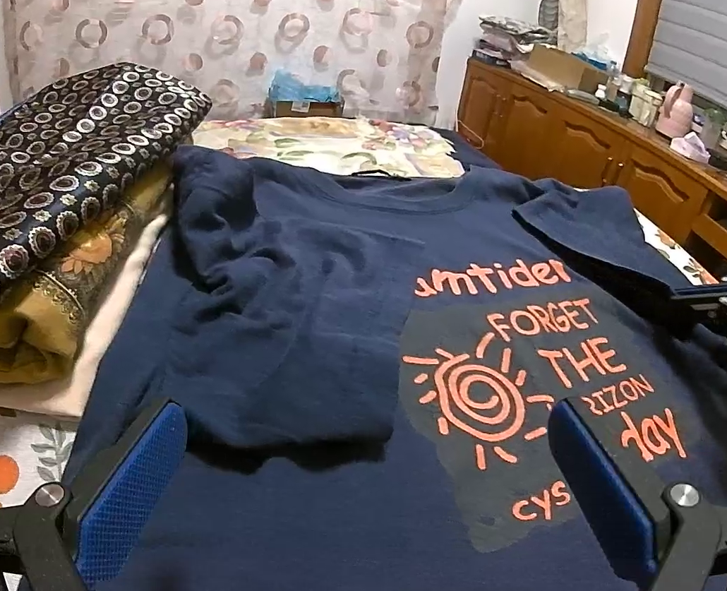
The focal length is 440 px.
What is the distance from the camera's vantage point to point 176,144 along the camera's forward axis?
0.948 feet

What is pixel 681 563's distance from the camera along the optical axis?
45mm

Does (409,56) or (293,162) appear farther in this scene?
(409,56)

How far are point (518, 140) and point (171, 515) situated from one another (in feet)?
6.756

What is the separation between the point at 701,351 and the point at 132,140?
0.434 metres

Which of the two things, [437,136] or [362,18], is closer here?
[437,136]

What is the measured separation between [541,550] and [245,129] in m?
1.294

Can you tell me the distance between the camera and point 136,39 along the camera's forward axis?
1461mm

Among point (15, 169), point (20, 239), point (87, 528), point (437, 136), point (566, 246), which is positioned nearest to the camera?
point (87, 528)

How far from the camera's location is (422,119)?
2160 millimetres

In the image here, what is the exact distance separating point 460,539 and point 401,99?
2.207 m

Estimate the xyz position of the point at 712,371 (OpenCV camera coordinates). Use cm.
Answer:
(26.3, 5.9, 24.9)

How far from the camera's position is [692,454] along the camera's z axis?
0.192 m

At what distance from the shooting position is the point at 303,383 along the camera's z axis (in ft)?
0.610

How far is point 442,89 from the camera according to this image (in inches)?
83.41

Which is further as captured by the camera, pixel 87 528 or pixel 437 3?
pixel 437 3

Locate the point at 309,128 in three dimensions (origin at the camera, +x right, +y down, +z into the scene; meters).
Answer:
(-0.168, -0.515, 1.282)

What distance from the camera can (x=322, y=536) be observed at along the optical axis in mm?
148

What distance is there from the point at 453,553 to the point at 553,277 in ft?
0.758

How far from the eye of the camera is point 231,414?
17.7 centimetres

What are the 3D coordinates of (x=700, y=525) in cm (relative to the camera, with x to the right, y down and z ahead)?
(6.0, 4.2, 5.2)

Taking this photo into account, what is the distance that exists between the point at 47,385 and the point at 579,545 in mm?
250

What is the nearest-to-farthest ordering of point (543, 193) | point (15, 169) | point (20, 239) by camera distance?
point (20, 239) < point (15, 169) < point (543, 193)
